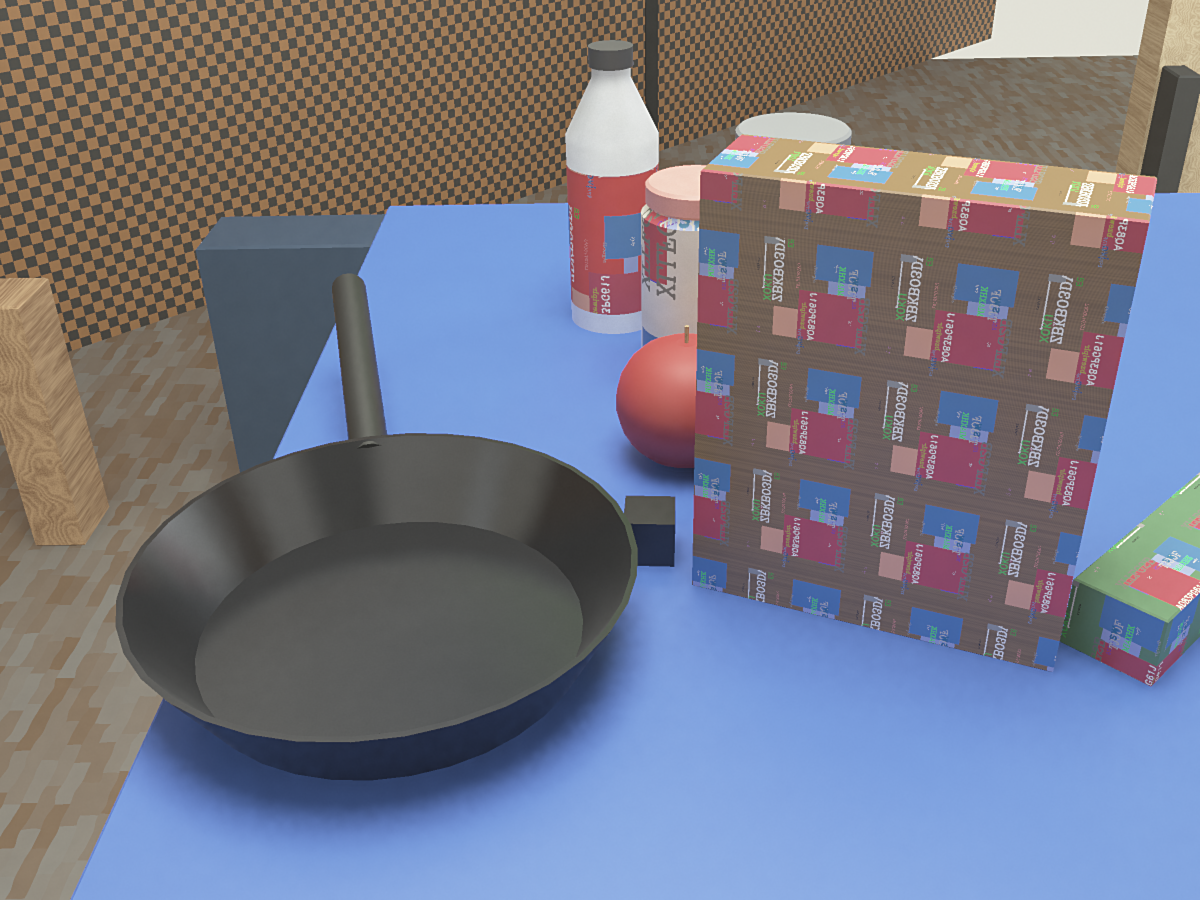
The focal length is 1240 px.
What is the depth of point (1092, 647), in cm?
57.8
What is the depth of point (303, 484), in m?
0.671
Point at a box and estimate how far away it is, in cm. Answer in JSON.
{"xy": [907, 384], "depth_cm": 53.3}
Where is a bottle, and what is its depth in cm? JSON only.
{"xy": [608, 192], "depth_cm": 84.1}
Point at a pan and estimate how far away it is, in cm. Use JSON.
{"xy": [378, 591], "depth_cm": 63.1}
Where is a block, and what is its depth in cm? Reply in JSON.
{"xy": [653, 528], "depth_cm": 63.9}
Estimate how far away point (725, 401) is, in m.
0.574
